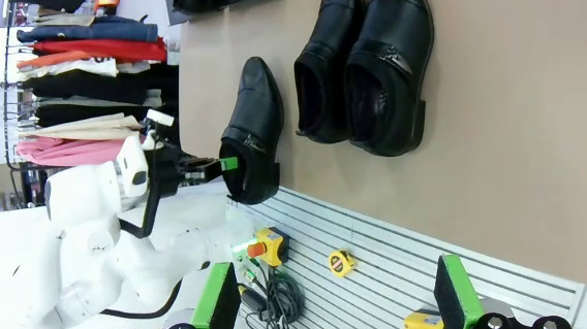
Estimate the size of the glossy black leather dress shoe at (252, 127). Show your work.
Physical size ≈ 27.9 cm
Edge pixels: (247, 203), (257, 57)
Size in pixels = sqrt((257 - 247)^2 + (203 - 57)^2) = 146 px
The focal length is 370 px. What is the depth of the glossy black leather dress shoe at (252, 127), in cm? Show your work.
Distance = focal length * physical size / size in pixels = 370 * 27.9 / 146 = 70.7 cm
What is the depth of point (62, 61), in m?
1.389
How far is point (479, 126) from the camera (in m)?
0.439
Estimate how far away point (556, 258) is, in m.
0.378
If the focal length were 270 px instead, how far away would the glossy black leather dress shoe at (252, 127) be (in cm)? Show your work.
Distance = focal length * physical size / size in pixels = 270 * 27.9 / 146 = 51.6 cm
